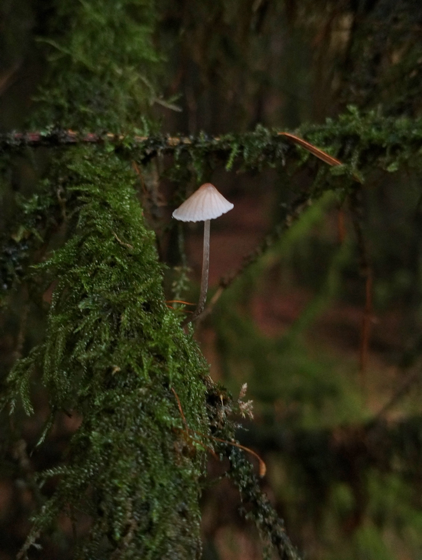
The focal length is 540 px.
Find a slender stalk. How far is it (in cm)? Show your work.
Location: (203, 276)
Edges: (194, 320), (209, 220)
Apparent size = sqrt((209 - 194)^2 + (320 - 220)^2) = 101 px
True size ≈ 2.3 cm
Distance = focal length * true size / apparent size = 540 * 2.3 / 101 = 12.3 cm
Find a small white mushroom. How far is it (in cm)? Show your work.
Location: (204, 213)
Edges: (193, 320), (206, 182)
Apparent size = sqrt((206 - 193)^2 + (320 - 182)^2) = 139 px
True size ≈ 3.1 cm
Distance = focal length * true size / apparent size = 540 * 3.1 / 139 = 12.0 cm
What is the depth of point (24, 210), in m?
0.122
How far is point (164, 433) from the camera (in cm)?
9.0
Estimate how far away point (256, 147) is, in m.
0.128
